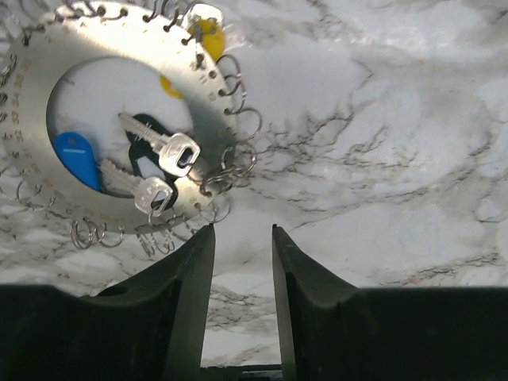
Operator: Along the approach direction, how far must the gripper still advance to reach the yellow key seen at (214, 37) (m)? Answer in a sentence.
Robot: The along-axis distance from the fingertips to the yellow key seen at (214, 37) works out to 0.102 m.
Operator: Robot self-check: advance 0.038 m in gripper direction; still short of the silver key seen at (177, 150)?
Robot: Yes
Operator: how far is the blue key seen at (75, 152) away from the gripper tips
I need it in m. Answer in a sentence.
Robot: The Euclidean distance from the gripper fingertips to the blue key seen at (75, 152) is 0.122 m.
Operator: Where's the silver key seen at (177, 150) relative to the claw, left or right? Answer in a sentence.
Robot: The silver key seen at (177, 150) is positioned to the gripper's left.
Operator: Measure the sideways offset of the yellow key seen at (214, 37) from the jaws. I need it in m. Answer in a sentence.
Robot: The horizontal offset in the image from the tool tip to the yellow key seen at (214, 37) is 0.017 m to the left.
